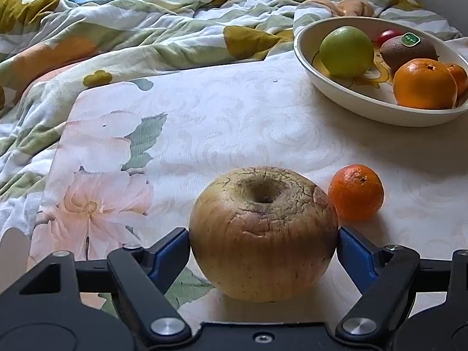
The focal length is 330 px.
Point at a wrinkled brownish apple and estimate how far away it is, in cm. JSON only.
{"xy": [264, 227], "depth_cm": 12.1}
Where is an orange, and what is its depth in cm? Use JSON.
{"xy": [356, 192], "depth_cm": 18.6}
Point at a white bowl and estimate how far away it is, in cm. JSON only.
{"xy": [373, 101], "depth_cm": 23.3}
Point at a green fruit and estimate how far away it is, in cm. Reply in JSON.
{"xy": [346, 52], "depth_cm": 28.1}
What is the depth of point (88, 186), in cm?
22.0
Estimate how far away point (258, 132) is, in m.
0.26
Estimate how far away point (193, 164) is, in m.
0.24
